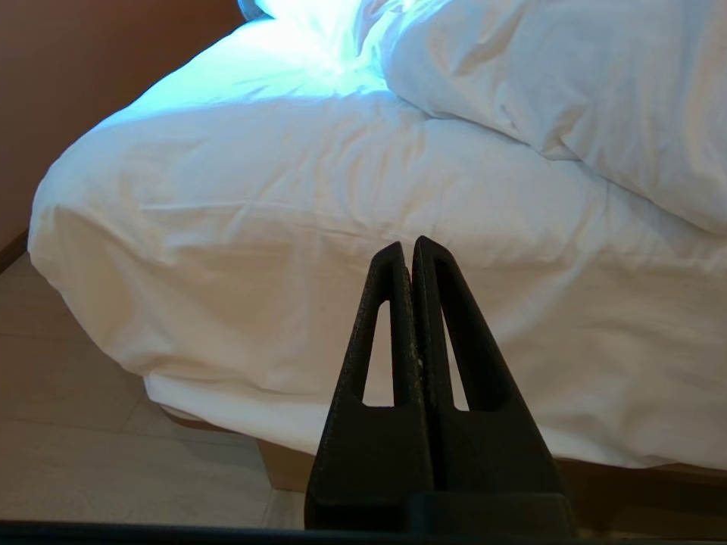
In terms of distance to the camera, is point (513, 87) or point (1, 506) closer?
point (513, 87)

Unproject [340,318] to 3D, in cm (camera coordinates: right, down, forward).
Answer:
(-2.1, 4.2, 45.8)

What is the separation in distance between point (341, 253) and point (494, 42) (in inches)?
9.52

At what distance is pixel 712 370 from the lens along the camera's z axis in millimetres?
413

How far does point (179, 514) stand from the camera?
778 millimetres

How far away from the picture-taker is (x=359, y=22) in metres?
0.584

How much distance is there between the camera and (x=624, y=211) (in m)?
0.383

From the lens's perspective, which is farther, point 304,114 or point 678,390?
point 304,114

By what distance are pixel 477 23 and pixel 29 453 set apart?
3.235ft

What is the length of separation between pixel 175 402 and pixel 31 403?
2.007 feet

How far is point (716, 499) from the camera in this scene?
2.111 feet

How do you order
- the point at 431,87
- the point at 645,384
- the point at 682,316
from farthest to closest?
1. the point at 431,87
2. the point at 645,384
3. the point at 682,316

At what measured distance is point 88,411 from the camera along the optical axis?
937 mm

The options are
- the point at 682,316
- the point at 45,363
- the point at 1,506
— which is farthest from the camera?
the point at 45,363

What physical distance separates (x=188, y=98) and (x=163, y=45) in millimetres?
1663

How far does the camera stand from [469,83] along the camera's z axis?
0.466 metres

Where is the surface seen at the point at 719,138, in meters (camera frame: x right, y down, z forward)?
(0.234, -0.089, 0.326)

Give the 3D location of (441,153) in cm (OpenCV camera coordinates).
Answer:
(7.0, -10.7, 44.7)

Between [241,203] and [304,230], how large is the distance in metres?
0.062

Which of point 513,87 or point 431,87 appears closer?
point 513,87

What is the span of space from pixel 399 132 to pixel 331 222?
12.4 cm

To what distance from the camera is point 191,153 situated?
0.474 metres

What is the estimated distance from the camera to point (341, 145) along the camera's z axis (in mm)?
461
